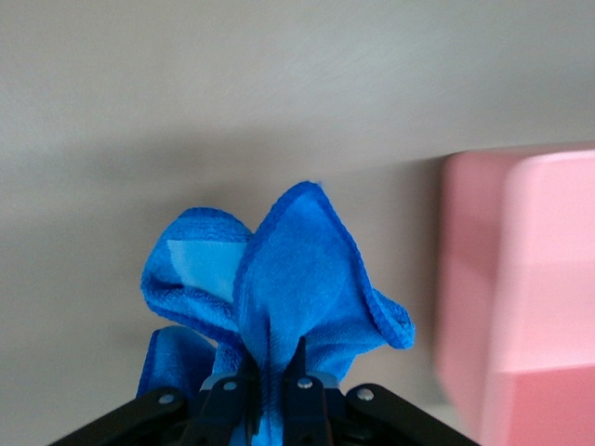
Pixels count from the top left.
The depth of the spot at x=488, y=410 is 0.24 m.
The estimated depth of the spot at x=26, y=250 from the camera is 0.27 m.
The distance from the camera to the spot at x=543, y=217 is 0.29 m.
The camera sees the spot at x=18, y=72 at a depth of 0.24 m.
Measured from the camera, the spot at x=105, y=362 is 0.30 m away.
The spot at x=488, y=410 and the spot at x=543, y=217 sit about 0.16 m from each other.
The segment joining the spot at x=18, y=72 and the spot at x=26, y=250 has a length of 0.13 m.
